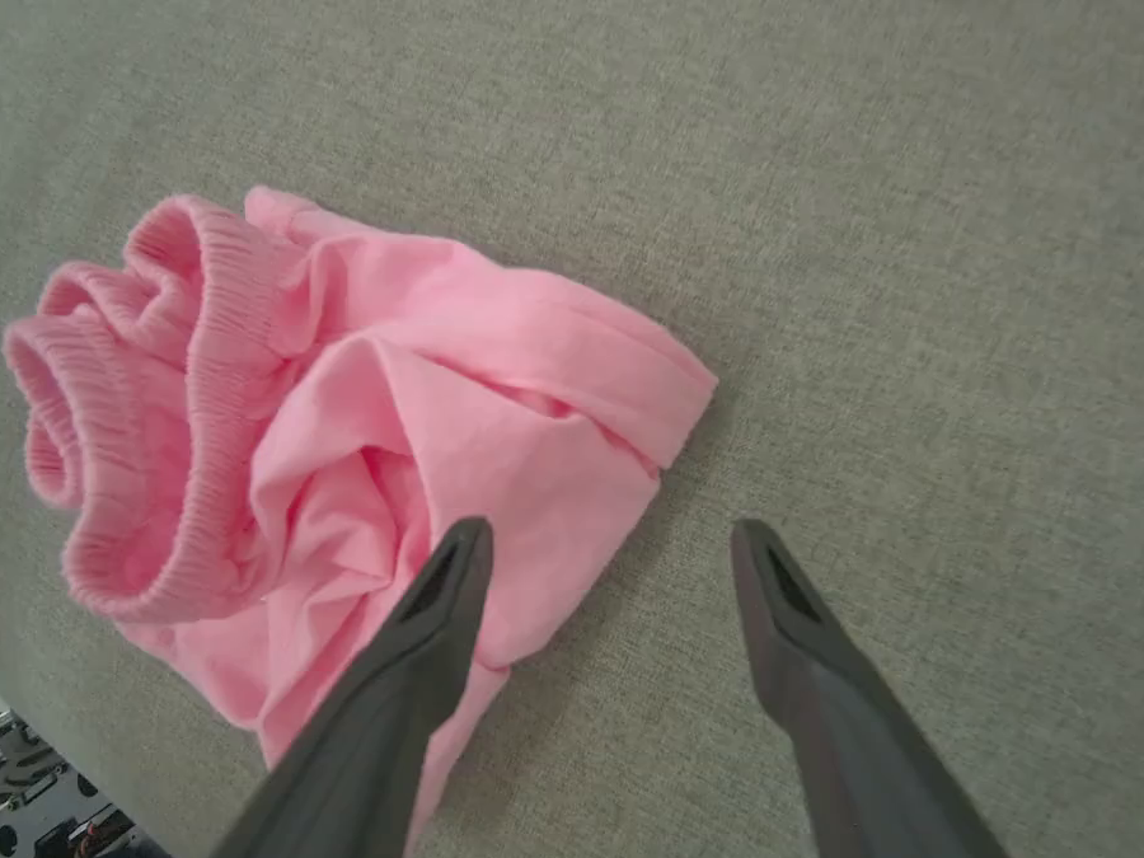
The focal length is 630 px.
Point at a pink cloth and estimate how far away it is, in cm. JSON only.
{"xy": [314, 385], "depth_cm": 14.0}
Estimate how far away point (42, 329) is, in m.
0.148
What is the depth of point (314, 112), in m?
0.224
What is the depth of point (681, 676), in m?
0.170
